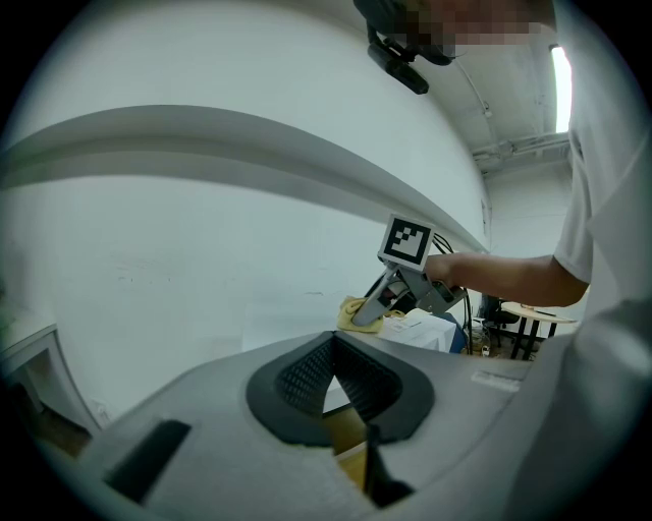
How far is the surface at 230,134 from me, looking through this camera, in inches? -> 15.6
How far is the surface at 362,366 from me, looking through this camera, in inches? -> 3.0
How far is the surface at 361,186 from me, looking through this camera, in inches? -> 28.0
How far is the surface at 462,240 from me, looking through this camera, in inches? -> 58.2
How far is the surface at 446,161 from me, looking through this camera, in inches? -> 40.9
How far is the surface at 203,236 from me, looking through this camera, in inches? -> 15.8
